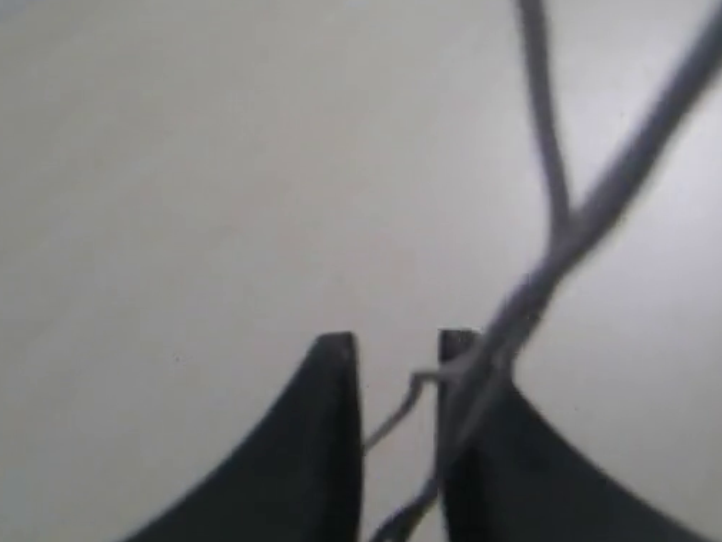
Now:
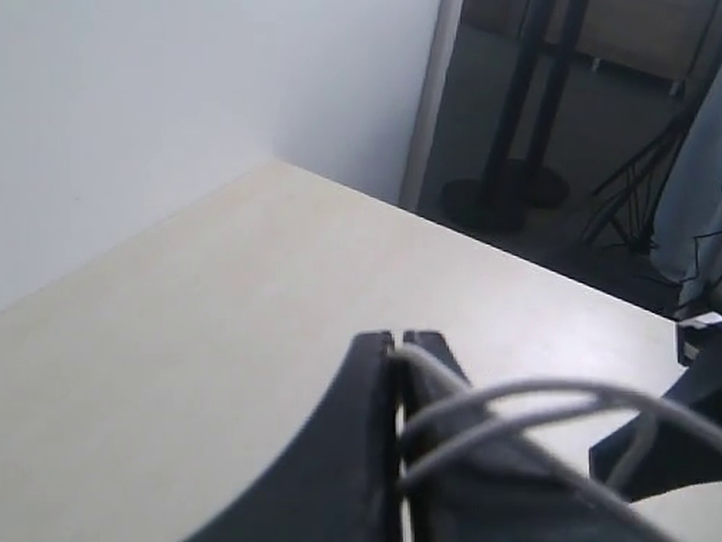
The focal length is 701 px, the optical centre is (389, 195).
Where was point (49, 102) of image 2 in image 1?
out of view
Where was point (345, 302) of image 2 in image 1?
[454, 10]
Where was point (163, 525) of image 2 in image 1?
[240, 277]
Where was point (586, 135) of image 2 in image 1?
out of view
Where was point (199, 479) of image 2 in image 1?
[282, 222]
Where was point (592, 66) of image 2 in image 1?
out of view
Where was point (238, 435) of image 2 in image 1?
[328, 169]
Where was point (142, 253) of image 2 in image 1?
out of view
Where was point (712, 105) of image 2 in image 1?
out of view
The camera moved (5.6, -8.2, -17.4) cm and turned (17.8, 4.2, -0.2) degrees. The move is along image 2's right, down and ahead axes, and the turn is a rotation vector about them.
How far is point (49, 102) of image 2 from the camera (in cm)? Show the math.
In image 1: out of view, so can't triangulate
Estimated depth ≈ 61.0 cm
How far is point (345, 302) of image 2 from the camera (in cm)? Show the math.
In image 1: (454, 10)
Lens distortion: small
Without the rotation = (454, 10) rotated by (-17.8, -4.2, 0.2) degrees = (401, 232)
Disparity in y = 232 - 302 = -70 px
Pixels from centre = 232 - 195 = 37 px
Depth = (focal length · move down - pixels from centre · move ahead) / disparity = (701 · (-8.2) - 37 · (-17.4)) / (-70) = (-5748.2 - (-643.8)) / (-70) = -5104.4 / (-70) = 72.9 cm
